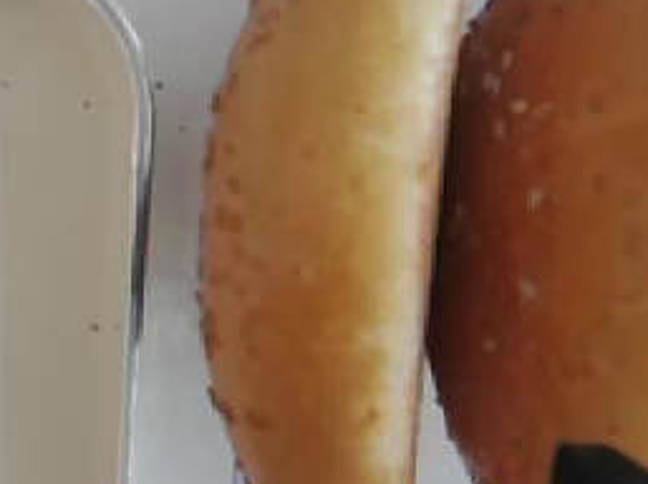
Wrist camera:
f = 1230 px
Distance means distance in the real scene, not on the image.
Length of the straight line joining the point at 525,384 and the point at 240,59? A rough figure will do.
5 cm

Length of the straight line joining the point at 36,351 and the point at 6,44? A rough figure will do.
6 cm

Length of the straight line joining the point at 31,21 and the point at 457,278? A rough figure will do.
11 cm

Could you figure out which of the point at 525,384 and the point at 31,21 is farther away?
the point at 31,21

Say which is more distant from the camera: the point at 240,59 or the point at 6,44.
the point at 6,44

